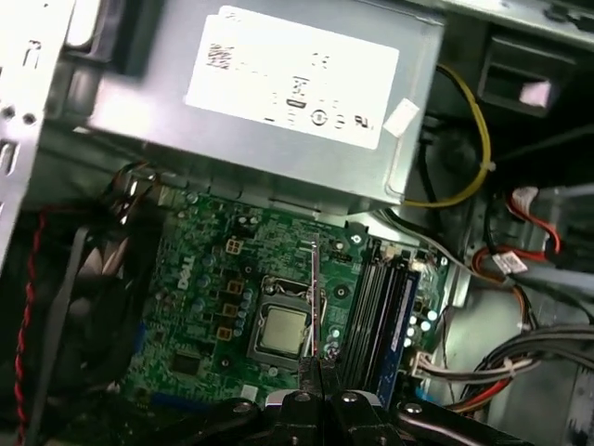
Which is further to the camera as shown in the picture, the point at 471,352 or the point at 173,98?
the point at 471,352

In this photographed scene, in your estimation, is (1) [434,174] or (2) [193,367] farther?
(1) [434,174]

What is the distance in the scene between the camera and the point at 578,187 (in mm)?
206

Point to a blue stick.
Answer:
[406, 311]

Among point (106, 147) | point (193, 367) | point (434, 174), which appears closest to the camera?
point (106, 147)

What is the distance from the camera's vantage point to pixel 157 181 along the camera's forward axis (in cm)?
24.8

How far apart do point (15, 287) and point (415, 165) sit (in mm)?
275

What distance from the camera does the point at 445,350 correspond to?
0.309 metres

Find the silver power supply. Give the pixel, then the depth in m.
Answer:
[279,93], 0.148 m

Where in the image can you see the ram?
[315, 297]

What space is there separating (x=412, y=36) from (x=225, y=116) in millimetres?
83

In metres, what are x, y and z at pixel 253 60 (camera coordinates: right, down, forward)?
(-0.017, -0.067, 0.147)

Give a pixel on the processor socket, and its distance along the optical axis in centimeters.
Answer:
(283, 329), 28.4 centimeters

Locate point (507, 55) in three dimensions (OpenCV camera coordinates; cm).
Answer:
(8.9, -7.2, 15.3)

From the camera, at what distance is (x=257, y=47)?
0.484ft

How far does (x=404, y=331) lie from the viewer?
0.892ft

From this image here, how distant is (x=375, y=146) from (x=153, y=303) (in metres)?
0.219

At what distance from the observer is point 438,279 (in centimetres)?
29.6

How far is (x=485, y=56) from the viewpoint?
0.154m

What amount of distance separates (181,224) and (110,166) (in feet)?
0.276

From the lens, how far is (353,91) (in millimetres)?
149
